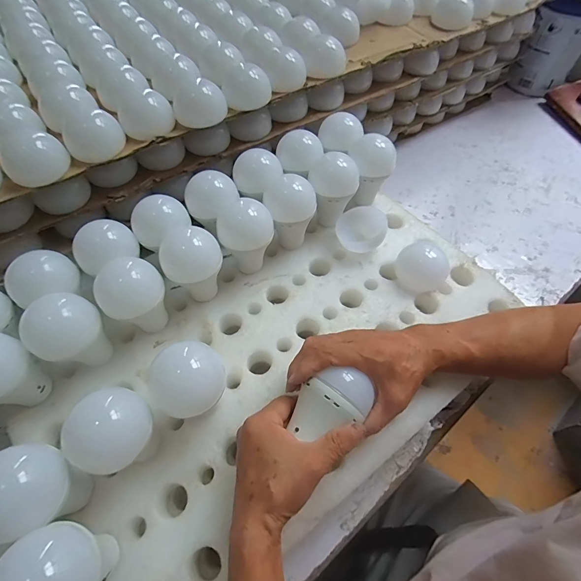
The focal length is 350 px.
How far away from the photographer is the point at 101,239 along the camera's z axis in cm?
39.1

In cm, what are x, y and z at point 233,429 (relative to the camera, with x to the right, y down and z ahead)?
(-5.8, 14.0, 35.8)

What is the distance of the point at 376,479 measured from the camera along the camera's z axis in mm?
401

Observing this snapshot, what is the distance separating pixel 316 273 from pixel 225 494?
0.888ft

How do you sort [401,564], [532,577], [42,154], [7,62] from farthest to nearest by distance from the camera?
1. [7,62]
2. [401,564]
3. [42,154]
4. [532,577]

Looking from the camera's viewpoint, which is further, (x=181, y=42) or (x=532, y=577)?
(x=181, y=42)

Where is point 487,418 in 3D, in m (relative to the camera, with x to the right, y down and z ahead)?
(0.642, 0.416, 1.150)

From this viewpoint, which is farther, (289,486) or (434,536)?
(434,536)

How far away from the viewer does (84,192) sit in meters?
0.456

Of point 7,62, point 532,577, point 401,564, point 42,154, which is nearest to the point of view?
point 532,577

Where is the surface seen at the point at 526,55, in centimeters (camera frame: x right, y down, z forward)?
(51.9, -51.5, 77.7)

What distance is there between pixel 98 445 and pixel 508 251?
2.040 ft

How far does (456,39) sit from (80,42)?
60.9cm

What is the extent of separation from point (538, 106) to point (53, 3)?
38.84 inches

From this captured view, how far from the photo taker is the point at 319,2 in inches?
23.04

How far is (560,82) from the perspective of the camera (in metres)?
0.802

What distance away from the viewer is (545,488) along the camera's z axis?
3.388 ft

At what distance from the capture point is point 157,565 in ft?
0.987

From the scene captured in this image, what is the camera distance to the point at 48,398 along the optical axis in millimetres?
380

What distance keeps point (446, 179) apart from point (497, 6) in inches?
11.98

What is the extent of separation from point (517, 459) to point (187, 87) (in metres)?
1.301

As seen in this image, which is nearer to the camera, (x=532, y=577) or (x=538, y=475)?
(x=532, y=577)

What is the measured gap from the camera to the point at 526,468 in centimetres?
106.9
